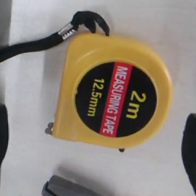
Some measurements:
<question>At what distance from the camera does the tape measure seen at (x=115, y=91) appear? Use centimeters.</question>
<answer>around 13.5 cm</answer>
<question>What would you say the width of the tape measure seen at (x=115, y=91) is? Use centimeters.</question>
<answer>around 5.5 cm</answer>
